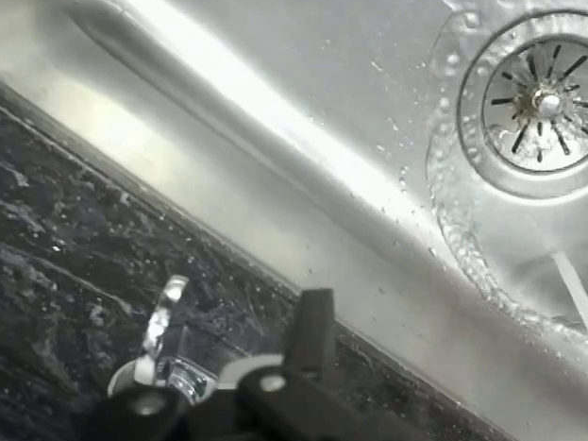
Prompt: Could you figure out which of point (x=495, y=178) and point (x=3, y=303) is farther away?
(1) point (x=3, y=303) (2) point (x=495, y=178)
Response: 2

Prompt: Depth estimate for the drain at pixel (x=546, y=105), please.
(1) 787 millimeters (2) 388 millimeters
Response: 2

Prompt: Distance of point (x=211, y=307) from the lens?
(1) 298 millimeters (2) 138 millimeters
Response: 1

